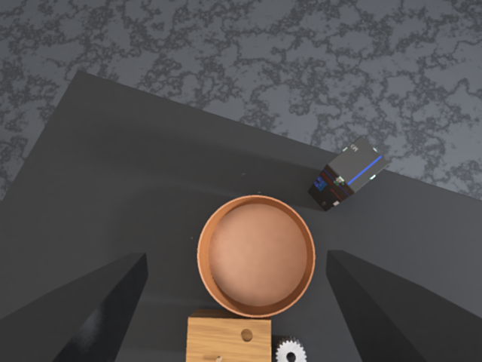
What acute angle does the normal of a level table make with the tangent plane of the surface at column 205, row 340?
90°
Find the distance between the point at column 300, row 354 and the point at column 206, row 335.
10cm
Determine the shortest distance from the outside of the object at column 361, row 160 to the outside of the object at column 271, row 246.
4cm
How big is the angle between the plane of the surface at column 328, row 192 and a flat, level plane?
90°
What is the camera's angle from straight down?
15°
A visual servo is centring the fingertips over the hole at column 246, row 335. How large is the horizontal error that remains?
8cm
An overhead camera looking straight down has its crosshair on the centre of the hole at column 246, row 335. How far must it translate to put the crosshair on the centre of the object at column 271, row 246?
8cm
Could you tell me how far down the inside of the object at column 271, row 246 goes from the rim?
5cm
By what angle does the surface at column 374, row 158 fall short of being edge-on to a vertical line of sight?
90°
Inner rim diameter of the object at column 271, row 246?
12cm
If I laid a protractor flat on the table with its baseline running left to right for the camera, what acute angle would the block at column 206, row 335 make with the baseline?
1°
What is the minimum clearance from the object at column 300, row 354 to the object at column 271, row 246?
4cm
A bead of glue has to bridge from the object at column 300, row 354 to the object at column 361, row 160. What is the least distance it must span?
15cm
